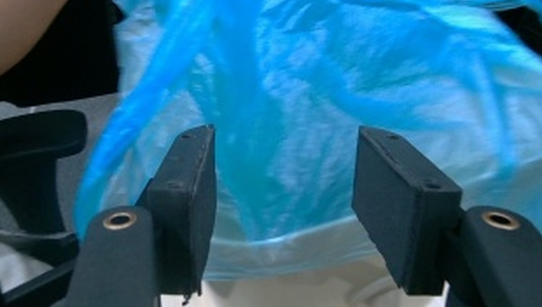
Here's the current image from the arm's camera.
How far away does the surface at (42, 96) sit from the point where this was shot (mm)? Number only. 1431
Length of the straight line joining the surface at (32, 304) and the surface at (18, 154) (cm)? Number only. 49.8
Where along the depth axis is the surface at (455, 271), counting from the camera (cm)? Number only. 7.4
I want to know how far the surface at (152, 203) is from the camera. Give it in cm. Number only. 7.2
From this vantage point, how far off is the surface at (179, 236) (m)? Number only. 0.073
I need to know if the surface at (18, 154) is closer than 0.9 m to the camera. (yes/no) yes
